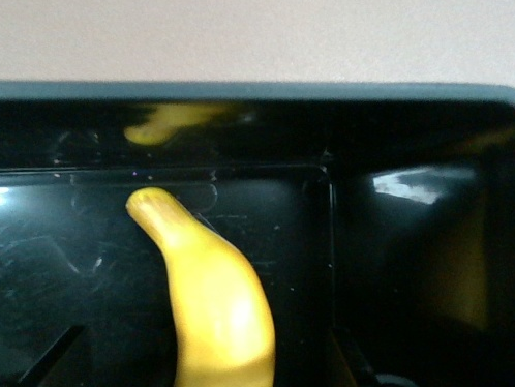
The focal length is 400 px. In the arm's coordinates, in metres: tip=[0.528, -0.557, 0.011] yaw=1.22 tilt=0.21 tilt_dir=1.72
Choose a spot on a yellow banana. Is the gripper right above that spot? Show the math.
Yellow banana: at (216, 311)
Going straight down, the gripper lands at: (209, 352)
Offset right in the picture ≈ 0.000 m
Offset up in the picture ≈ 0.023 m
Picture right, in the arm's axes = (cos(yaw), sin(yaw)) = (cos(1.22), sin(1.22)) = (0.344, 0.939)
Picture up, in the arm's axes = (-sin(yaw), cos(yaw)) = (-0.939, 0.344)
Move = offset right × picture right + offset up × picture up = 0.000 × (0.344, 0.939) + 0.023 × (-0.939, 0.344) = (-0.022, 0.008) m
Goal = tip + move = (0.528, -0.557) + (-0.022, 0.008) = (0.506, -0.549) m
Length of the move = √((-0.022)² + 0.008²) = 0.023 m
Lined up (within 0.02 m)? 0.023 ≥ 0.02, so no
